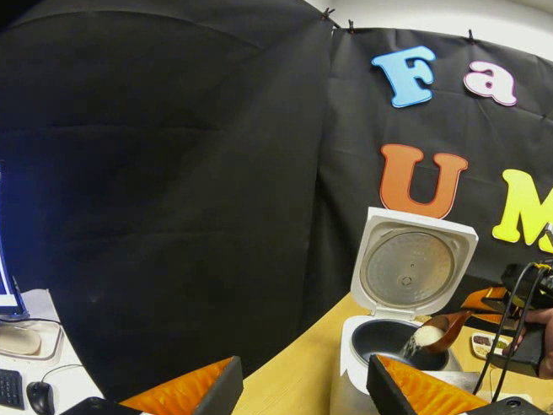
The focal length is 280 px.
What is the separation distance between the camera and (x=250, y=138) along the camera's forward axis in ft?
2.572

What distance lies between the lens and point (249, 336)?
2.866ft

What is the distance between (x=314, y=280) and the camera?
0.993 metres

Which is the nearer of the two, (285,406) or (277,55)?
(285,406)

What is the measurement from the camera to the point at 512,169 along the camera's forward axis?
0.637 metres

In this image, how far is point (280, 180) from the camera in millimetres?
871

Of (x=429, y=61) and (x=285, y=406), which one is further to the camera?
(x=429, y=61)

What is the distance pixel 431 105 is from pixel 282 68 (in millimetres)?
538

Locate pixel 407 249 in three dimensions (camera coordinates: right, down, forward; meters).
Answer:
(0.230, 0.079, 0.427)

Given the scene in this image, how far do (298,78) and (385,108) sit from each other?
33.6cm

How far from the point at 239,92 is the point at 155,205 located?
43.1 centimetres

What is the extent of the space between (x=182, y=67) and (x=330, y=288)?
0.979 meters

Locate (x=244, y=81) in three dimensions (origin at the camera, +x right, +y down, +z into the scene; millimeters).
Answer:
(-109, -435, 731)

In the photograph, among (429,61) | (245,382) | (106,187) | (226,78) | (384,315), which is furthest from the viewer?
(429,61)

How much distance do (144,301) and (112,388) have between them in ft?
1.244

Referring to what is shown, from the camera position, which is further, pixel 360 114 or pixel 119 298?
pixel 360 114

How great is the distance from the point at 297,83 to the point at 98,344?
43.45 inches

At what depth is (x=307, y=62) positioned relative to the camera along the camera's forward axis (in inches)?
33.98

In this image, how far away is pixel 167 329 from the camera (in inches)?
26.63

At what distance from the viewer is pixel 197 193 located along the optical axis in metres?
0.712

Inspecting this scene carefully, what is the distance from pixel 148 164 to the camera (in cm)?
60.8

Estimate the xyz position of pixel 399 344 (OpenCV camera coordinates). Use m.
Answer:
(0.244, 0.310, 0.432)

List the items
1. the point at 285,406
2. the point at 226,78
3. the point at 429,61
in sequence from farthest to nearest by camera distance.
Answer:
the point at 429,61
the point at 226,78
the point at 285,406
